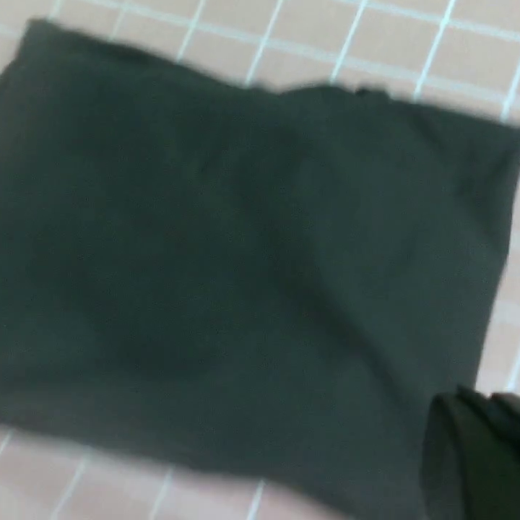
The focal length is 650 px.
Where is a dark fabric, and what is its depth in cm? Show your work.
Position in the image: (184, 264)
Edges: (129, 454), (226, 85)
Apparent size = √((226 − 129)² + (454 − 85)²) = 382 px
Actual size ≈ 19.8 cm
Distance = focal length × actual size ÷ apparent size = 650 × 19.8 ÷ 382 = 33.7 cm
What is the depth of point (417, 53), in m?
0.358
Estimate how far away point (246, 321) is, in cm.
31.9
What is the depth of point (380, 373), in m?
0.300
